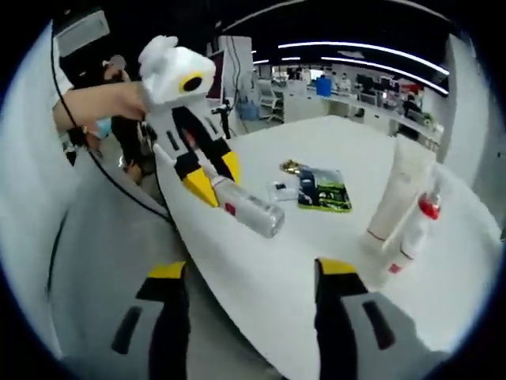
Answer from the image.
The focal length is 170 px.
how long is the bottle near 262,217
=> The actual length of the bottle near 262,217 is close to 3.3 inches.
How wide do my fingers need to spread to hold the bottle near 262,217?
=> The true width of the bottle near 262,217 is 1.1 inches.
